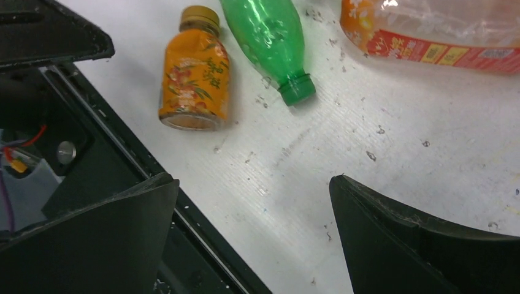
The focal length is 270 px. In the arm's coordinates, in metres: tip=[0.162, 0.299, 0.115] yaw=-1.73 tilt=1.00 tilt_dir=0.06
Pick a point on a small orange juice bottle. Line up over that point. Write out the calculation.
Small orange juice bottle: at (195, 76)
Going straight down, the gripper lands at: (290, 176)
Gap right in the picture ≈ -0.074 m
Gap up in the picture ≈ 0.087 m
Picture right, in the arm's axes = (cos(yaw), sin(yaw)) = (cos(-1.73), sin(-1.73)) = (-0.159, -0.987)
Picture up, in the arm's axes = (-sin(yaw), cos(yaw)) = (0.987, -0.159)
Move = gap right × picture right + gap up × picture up = -0.074 × (-0.159, -0.987) + 0.087 × (0.987, -0.159) = (0.098, 0.059) m
New position = tip + move = (0.162, 0.299) + (0.098, 0.059) = (0.260, 0.358) m
Distance to move = √(0.098² + 0.059²) = 0.114 m
Lined up to begin with (within 0.02 m)? 0.114 ≥ 0.02, so no
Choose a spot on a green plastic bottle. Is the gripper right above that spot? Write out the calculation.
Green plastic bottle: at (264, 24)
Going straight down, the gripper lands at: (290, 176)
Gap right in the picture ≈ -0.012 m
Gap up in the picture ≈ 0.127 m
Picture right, in the arm's axes = (cos(yaw), sin(yaw)) = (cos(-1.73), sin(-1.73)) = (-0.159, -0.987)
Picture up, in the arm's axes = (-sin(yaw), cos(yaw)) = (0.987, -0.159)
Move = gap right × picture right + gap up × picture up = -0.012 × (-0.159, -0.987) + 0.127 × (0.987, -0.159) = (0.127, -0.008) m
New position = tip + move = (0.162, 0.299) + (0.127, -0.008) = (0.289, 0.291) m
Distance to move = √(0.127² + (-0.008)²) = 0.127 m
Lined up (within 0.02 m)? 0.127 ≥ 0.02, so no
